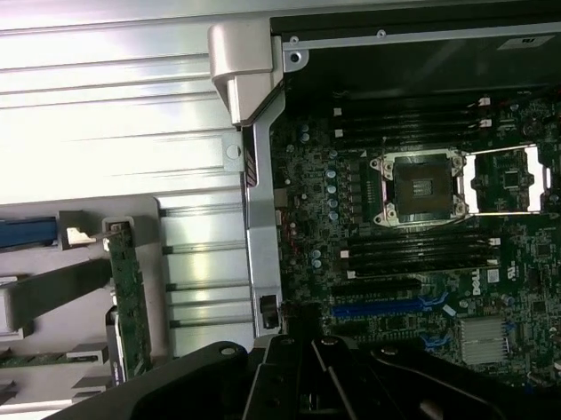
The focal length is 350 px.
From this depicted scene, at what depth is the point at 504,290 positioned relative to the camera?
1.161ft

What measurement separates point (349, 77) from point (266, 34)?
0.337 feet

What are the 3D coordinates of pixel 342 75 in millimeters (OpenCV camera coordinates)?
(48, -104, 270)

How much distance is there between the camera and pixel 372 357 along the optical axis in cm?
10.2

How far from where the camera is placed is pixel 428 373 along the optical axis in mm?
90

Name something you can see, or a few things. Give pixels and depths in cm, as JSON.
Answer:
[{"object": "motherboard", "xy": [423, 263], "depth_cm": 35.0}, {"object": "open CPU socket", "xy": [423, 187], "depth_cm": 34.9}, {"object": "gpu", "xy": [130, 298], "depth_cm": 30.8}]

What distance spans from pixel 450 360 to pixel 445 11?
1.046ft

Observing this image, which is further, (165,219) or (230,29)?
(165,219)

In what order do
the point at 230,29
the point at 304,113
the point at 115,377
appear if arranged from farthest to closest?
1. the point at 304,113
2. the point at 115,377
3. the point at 230,29

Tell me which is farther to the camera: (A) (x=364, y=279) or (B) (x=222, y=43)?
(A) (x=364, y=279)

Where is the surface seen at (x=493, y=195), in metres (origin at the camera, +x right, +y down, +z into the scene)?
(0.216, -0.014, 0.352)

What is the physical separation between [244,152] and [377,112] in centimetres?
18.6

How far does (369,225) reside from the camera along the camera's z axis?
0.351 m

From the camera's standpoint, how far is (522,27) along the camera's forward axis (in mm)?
204

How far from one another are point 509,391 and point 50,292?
301 millimetres

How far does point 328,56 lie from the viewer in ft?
0.714

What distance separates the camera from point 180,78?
0.364 meters

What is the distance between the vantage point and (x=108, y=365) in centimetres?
36.2
